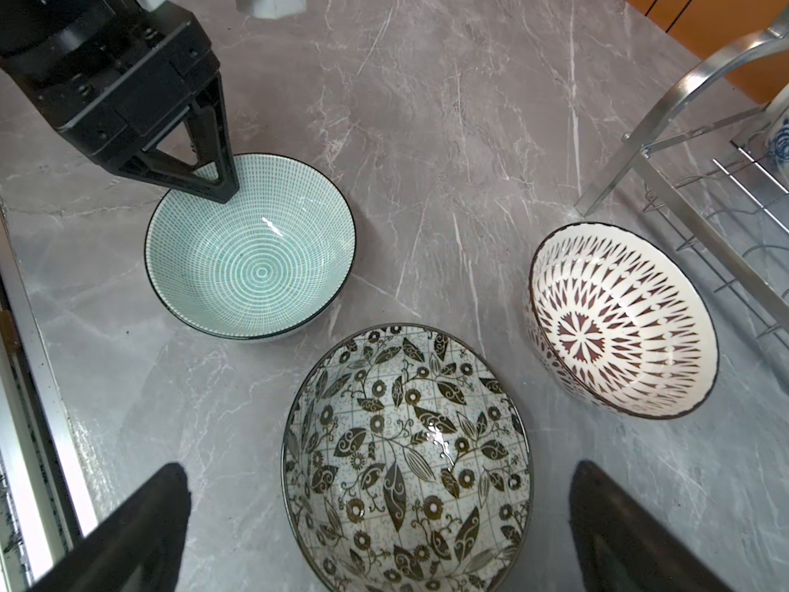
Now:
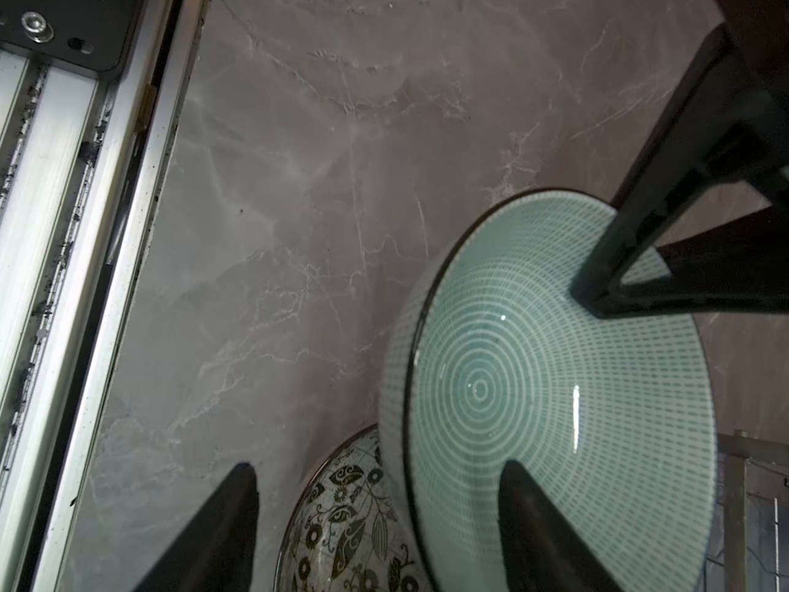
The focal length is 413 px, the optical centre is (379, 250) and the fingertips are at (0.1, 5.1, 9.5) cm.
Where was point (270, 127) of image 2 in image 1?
[110, 258]
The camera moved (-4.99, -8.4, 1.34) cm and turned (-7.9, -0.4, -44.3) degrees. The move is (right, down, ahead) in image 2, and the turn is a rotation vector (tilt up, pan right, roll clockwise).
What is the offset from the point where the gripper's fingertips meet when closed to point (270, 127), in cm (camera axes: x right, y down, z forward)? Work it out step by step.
In image 1: (110, 258)
Lens distortion: small, but non-square pixels can throw off triangulation
Depth by eye ≈ 25.2 cm
Right of the camera ≈ -6.7 cm
Down from the camera ≈ -7.0 cm
From the fingertips = (right, down, depth) − fingertips = (-6.7, -7.0, 25.2) − (0.1, 5.1, 9.5) = (-6.8, -12.1, 15.7) cm
Between the fingers? no
